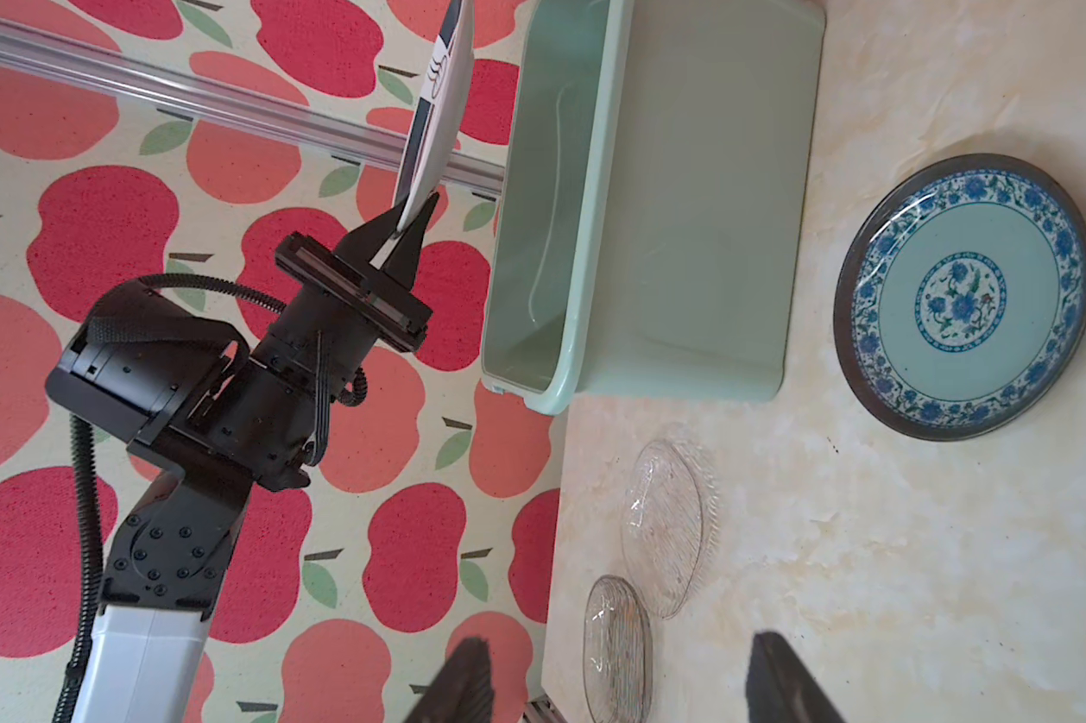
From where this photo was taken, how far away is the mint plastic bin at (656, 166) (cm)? Roughly 38 cm.
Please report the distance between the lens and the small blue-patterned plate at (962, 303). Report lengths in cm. Estimated at 33 cm.
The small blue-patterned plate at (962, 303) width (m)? Maybe 0.14 m.
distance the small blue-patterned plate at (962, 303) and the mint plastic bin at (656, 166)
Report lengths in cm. Best guess: 20 cm.
